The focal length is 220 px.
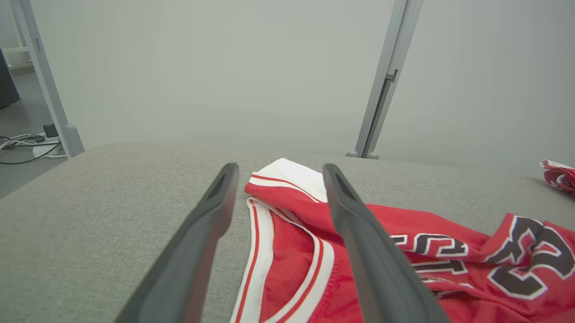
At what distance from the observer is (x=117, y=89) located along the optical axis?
2.128 feet

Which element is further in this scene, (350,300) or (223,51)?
(223,51)

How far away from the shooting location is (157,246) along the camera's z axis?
0.212 metres

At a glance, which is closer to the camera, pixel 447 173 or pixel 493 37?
pixel 447 173

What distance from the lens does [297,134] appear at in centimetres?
69.6

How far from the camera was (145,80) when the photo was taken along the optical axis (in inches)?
24.92

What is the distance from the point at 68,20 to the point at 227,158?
0.642 metres

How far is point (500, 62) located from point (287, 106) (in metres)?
0.597

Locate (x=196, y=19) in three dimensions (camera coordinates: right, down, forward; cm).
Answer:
(-23.1, -35.0, 55.3)

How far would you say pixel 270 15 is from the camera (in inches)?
21.42

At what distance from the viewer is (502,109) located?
24.95 inches

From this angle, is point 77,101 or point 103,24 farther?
point 77,101

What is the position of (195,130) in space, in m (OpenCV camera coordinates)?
(-0.294, -0.081, 0.705)

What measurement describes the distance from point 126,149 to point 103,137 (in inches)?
18.69

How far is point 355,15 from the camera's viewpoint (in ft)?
1.760

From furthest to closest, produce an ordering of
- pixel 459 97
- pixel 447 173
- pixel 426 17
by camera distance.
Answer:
1. pixel 459 97
2. pixel 426 17
3. pixel 447 173

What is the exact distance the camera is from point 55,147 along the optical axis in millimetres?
974

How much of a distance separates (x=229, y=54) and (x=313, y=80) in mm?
240

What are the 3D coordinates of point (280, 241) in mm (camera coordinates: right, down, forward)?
(-7, 87, 221)

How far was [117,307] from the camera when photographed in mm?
162

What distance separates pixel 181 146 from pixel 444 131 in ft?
2.435

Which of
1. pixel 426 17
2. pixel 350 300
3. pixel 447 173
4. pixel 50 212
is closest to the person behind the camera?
pixel 350 300

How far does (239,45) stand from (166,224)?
1.657 ft
